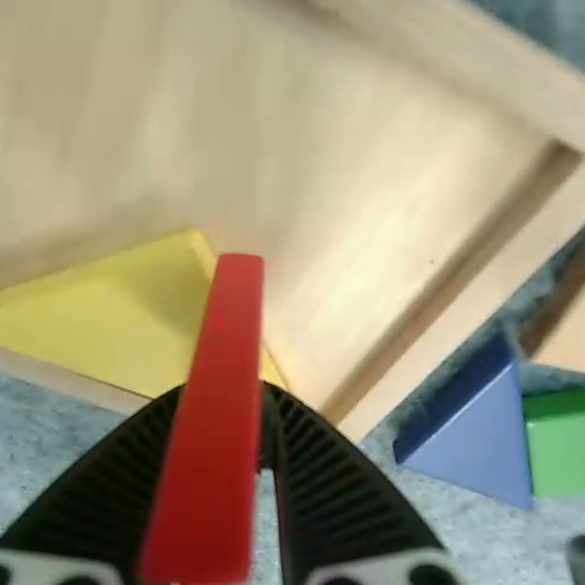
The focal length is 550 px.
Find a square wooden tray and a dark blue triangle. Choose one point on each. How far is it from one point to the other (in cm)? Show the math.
Square wooden tray: pixel (396, 149), depth ≈ 10.5 cm
Dark blue triangle: pixel (466, 441), depth ≈ 14.4 cm
Offset in the image plane ≈ 7.2 cm
Depth offset = 14.4 - 10.5 = 3.9 cm
Straight-line distance = √(offset in the image plane² + depth offset²) = √(7.2² + 3.9²) = 8.2 cm
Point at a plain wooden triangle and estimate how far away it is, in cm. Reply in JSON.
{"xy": [583, 329], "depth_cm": 11.9}
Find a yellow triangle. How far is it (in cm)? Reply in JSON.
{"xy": [115, 319], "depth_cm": 12.6}
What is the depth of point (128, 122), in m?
0.10
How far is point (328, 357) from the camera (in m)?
0.14
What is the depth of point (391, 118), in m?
0.10
